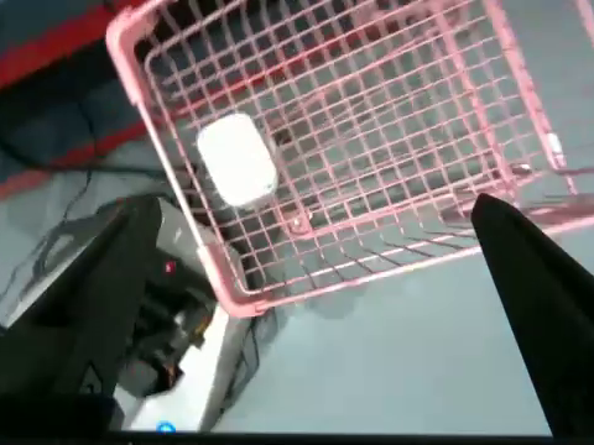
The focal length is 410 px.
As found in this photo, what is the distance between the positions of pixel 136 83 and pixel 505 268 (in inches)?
15.95

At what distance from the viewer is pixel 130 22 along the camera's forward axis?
0.395 meters

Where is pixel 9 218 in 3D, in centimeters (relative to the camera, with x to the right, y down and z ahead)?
(-88.3, -1.3, 120.6)

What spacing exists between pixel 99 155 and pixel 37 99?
21.7 centimetres

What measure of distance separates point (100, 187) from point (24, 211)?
0.283m

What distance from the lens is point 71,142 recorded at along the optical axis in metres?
1.072

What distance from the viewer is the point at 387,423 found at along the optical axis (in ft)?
3.504

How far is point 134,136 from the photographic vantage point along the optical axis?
105.2 centimetres

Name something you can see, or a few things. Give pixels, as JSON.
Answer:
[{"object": "cart", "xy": [167, 161]}]

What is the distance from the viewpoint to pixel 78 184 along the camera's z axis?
1.148 m

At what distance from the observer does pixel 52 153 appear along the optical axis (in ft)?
3.564

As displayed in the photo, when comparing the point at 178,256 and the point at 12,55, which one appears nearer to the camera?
the point at 12,55

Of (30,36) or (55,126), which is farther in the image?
(55,126)

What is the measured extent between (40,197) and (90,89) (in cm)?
38.2

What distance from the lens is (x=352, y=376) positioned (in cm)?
105.4

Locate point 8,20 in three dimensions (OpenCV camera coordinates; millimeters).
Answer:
(-468, -328, 636)

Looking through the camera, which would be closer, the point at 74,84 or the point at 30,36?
the point at 30,36

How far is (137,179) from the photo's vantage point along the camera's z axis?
1.115 m
